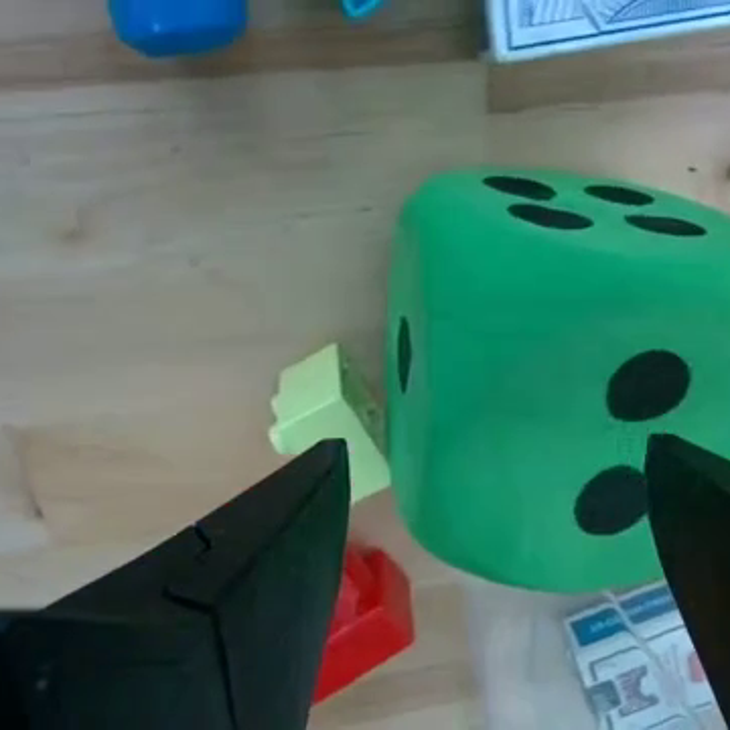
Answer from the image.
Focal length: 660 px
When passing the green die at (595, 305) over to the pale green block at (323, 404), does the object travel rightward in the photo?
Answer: No.
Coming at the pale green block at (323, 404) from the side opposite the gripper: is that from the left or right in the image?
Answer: Left.
